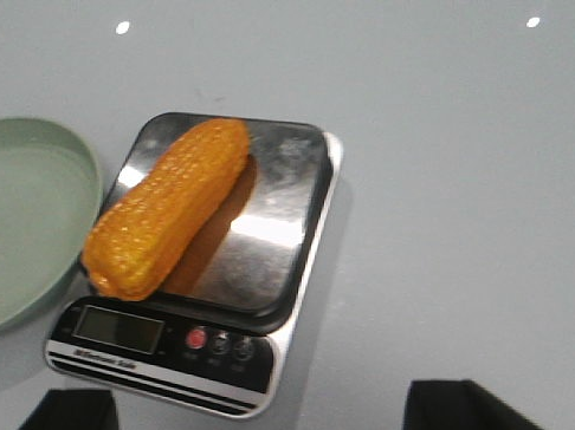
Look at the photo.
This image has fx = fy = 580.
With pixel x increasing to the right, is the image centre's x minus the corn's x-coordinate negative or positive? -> Positive.
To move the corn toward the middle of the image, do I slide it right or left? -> Right.
